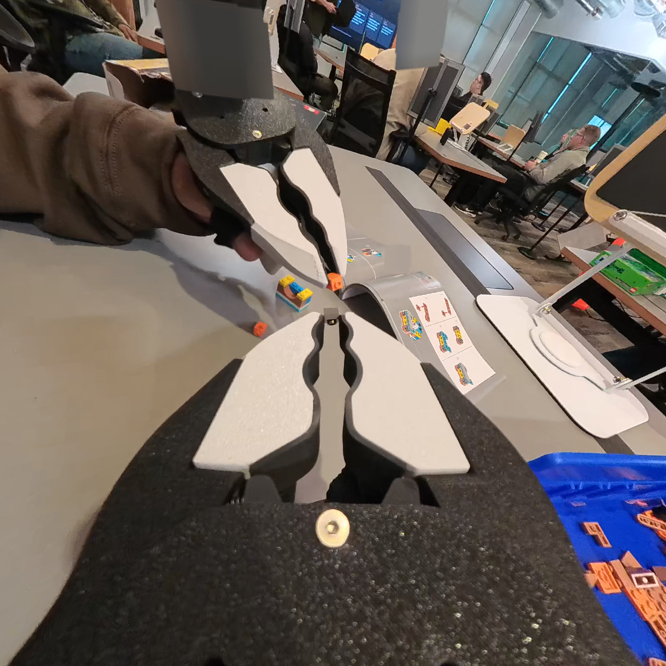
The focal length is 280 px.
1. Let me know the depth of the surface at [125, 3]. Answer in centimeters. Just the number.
181.9
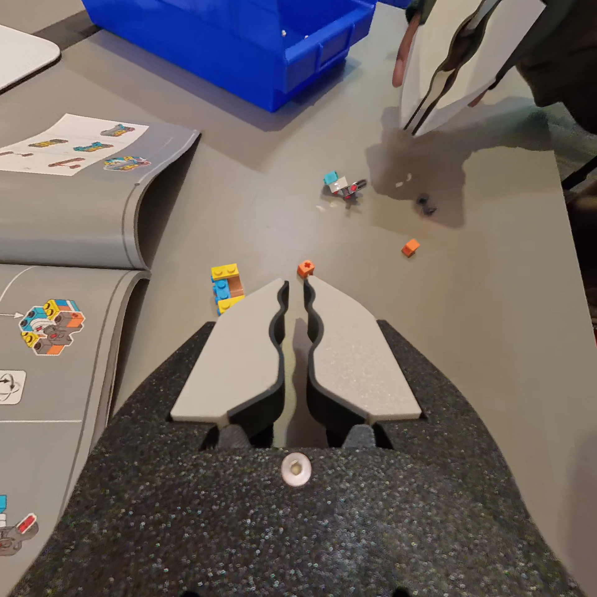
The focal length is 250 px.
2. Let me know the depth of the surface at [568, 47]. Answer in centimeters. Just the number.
22.9
